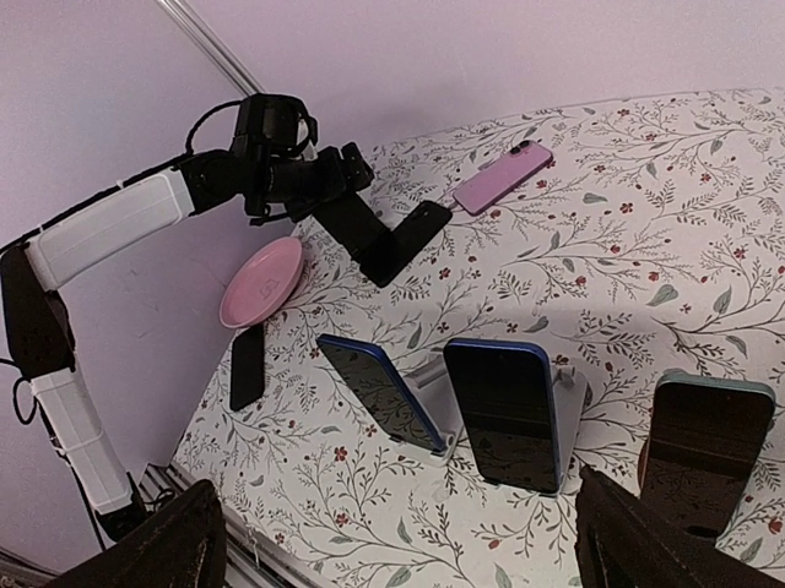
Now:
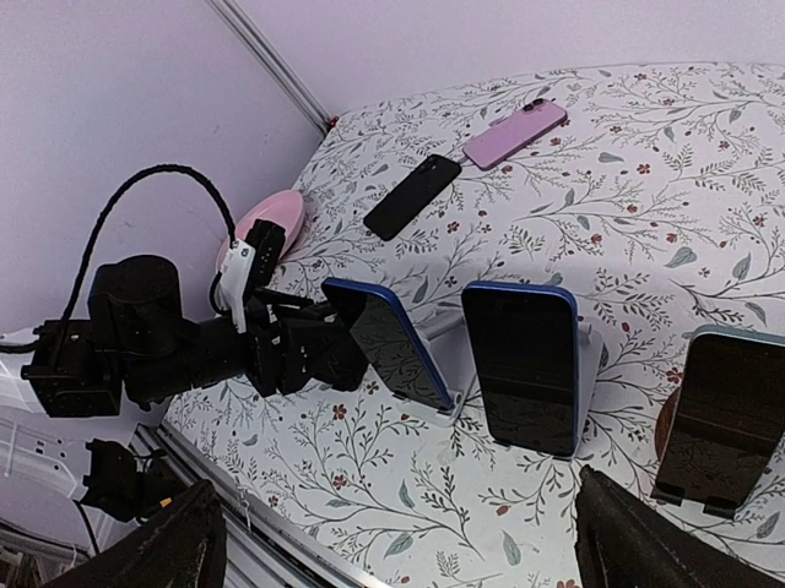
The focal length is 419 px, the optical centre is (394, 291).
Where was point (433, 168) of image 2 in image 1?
[425, 214]
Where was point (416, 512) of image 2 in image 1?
[413, 547]
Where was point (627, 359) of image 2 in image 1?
[610, 398]
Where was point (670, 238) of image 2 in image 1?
[652, 276]
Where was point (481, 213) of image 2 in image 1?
[471, 259]
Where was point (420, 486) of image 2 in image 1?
[416, 523]
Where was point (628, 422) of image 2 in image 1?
[612, 458]
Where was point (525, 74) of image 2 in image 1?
[512, 114]
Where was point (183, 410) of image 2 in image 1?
[192, 452]
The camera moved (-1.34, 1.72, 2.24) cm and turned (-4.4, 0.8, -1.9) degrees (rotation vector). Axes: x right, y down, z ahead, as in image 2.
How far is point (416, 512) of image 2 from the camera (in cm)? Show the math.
Same point in image 1: (413, 547)
Lens distortion: too large to triangulate
Estimated depth ≈ 32.9 cm
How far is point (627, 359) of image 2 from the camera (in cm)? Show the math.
Same point in image 1: (610, 398)
Lens distortion: too large to triangulate
Estimated depth ≈ 30.7 cm
